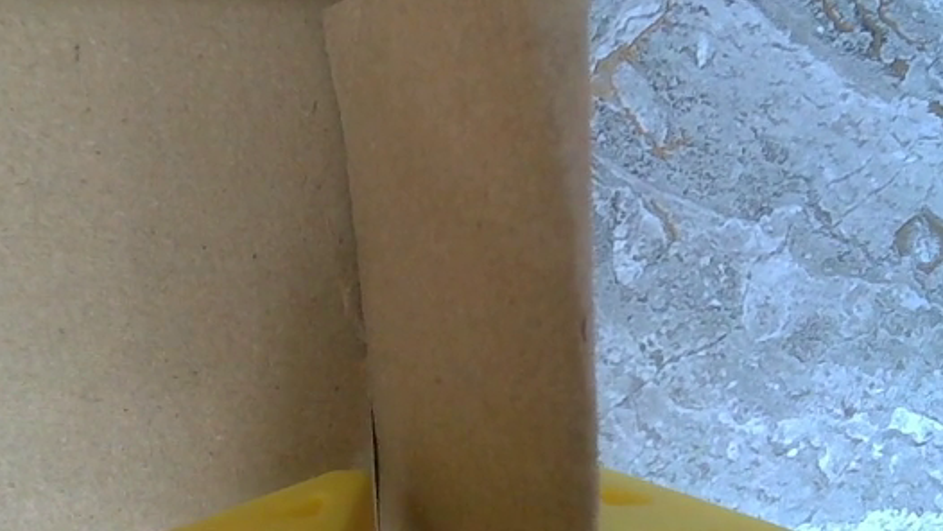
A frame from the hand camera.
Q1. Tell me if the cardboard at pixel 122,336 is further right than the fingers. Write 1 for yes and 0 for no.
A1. 0

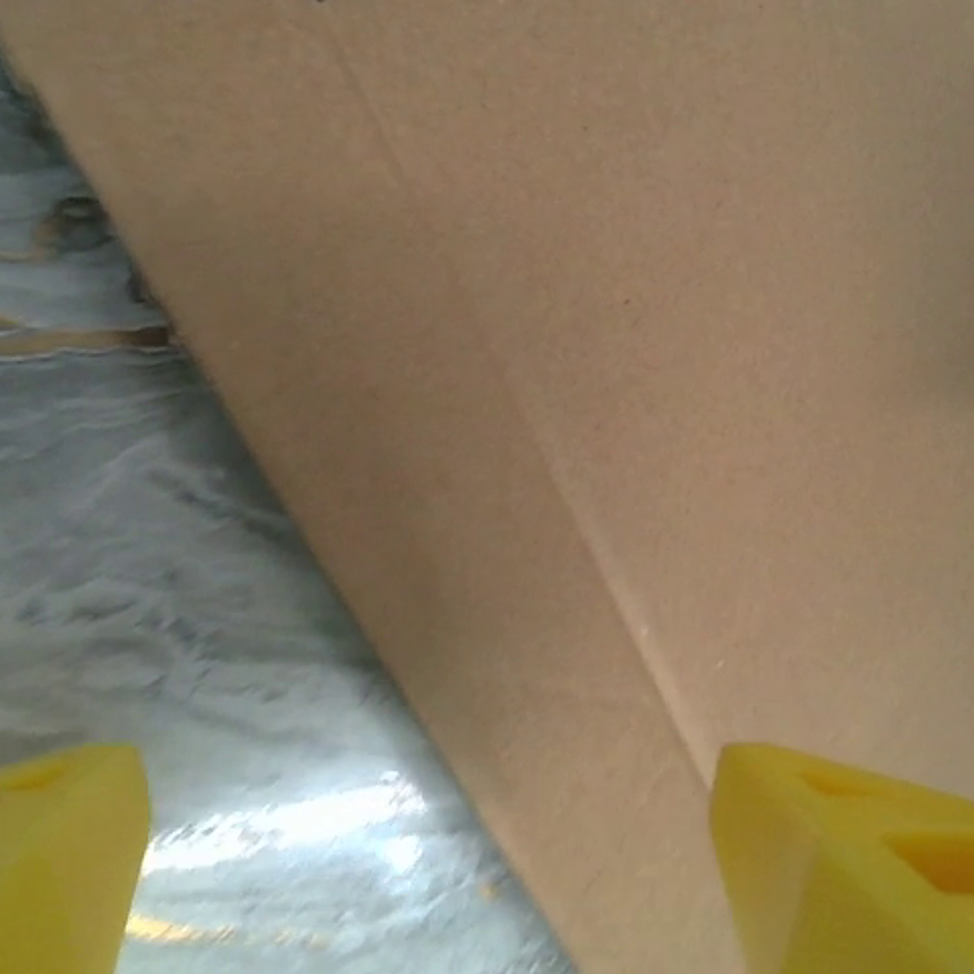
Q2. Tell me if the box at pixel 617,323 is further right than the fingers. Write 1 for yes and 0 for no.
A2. 1

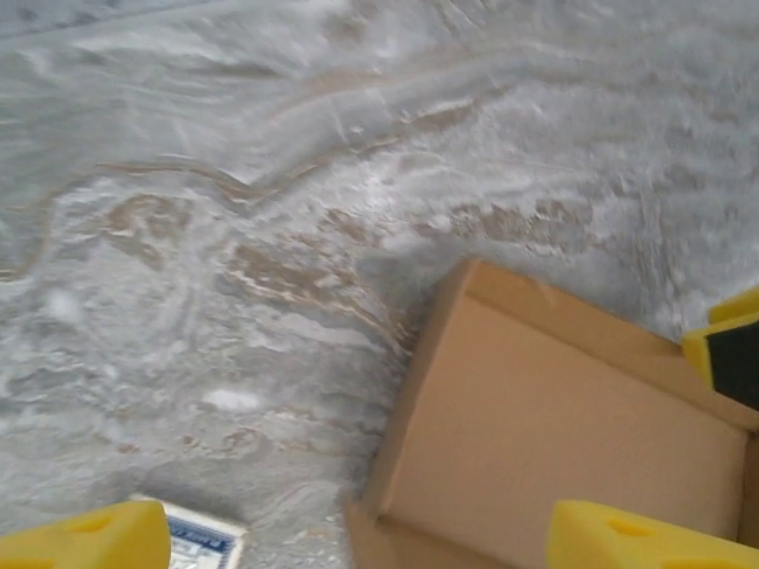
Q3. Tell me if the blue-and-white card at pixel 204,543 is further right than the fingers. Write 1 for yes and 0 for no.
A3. 0

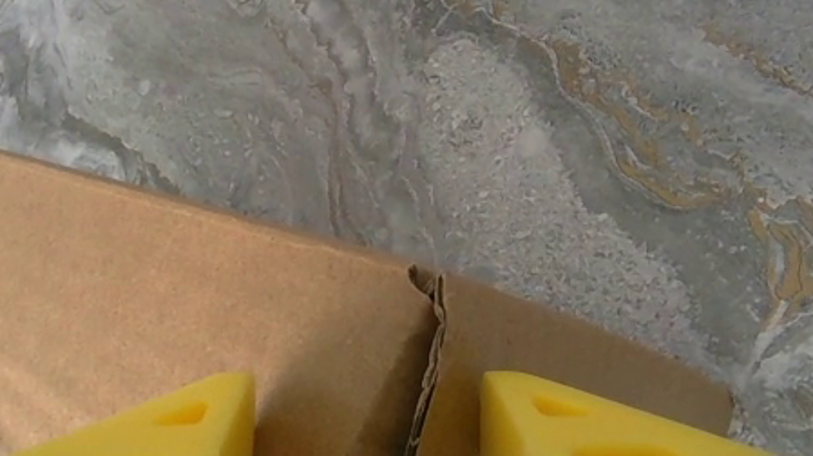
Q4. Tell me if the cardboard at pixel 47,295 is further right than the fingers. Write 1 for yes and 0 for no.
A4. 0

